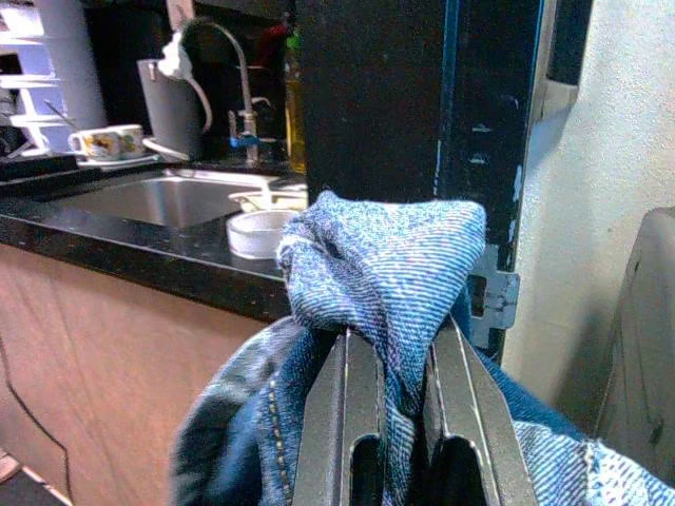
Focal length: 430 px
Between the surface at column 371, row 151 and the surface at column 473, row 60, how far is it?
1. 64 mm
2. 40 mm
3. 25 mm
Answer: 1.
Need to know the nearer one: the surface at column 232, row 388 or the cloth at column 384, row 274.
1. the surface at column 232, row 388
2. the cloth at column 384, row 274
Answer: 2.
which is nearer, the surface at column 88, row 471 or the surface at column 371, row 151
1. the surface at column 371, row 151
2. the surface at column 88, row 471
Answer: 1.
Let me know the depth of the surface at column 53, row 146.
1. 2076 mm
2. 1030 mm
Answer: 2.
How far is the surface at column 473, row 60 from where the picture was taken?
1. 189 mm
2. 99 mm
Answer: 1.
